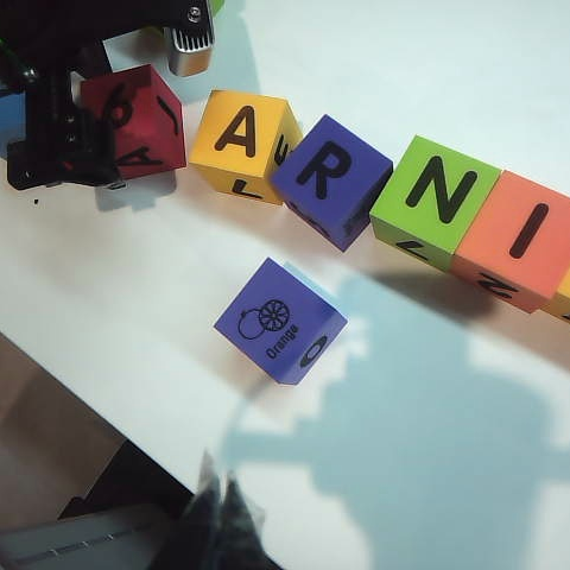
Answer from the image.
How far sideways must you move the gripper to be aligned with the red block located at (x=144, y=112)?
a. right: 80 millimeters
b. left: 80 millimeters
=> b.
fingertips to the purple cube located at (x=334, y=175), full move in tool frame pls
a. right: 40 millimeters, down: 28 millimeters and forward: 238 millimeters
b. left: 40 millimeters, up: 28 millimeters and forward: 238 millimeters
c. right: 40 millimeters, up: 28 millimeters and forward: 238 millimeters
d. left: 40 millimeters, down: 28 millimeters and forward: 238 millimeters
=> a.
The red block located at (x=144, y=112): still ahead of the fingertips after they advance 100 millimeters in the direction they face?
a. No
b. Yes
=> b.
